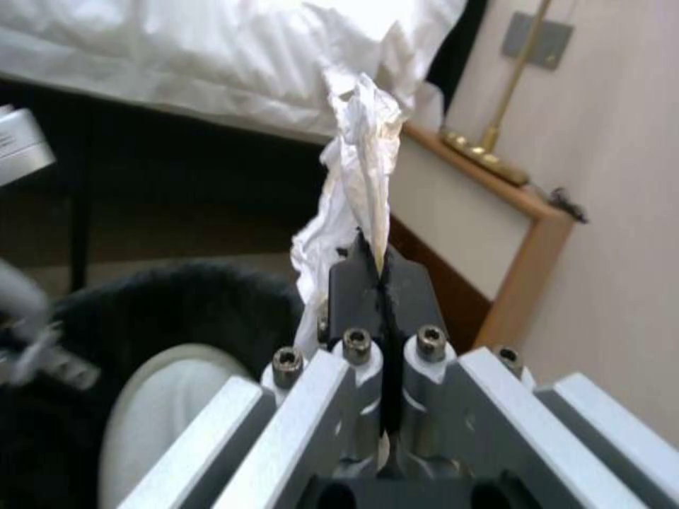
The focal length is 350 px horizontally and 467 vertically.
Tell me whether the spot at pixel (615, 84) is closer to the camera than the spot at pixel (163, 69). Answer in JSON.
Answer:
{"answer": false}
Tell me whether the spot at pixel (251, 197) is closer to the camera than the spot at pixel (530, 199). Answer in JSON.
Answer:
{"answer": false}
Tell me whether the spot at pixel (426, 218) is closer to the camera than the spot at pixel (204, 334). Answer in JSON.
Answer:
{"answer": false}
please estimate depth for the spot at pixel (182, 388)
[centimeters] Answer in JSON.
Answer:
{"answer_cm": 21}
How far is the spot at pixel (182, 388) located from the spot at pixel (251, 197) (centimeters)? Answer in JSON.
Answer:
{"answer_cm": 61}
